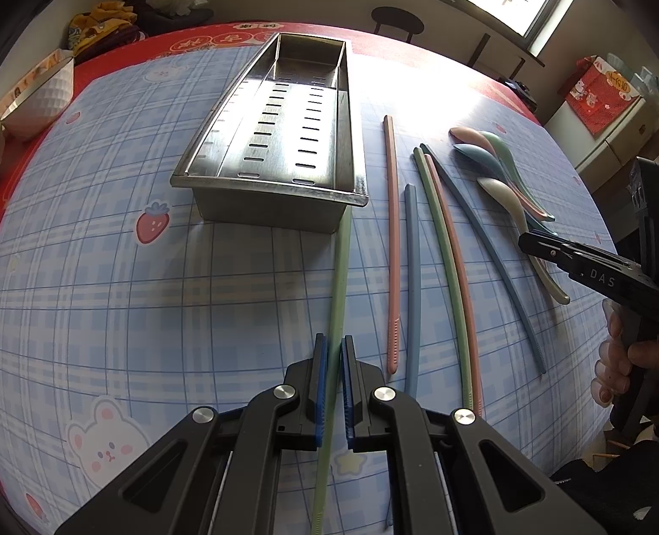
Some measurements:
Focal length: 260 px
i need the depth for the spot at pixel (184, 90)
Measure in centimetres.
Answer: 20 cm.
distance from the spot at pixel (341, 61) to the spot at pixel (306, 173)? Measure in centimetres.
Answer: 19 cm.
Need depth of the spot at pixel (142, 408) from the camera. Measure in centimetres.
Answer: 9 cm.
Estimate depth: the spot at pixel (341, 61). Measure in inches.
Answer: 9 in.
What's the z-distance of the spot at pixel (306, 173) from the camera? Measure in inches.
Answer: 7 in.
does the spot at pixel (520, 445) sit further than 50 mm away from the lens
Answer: Yes.
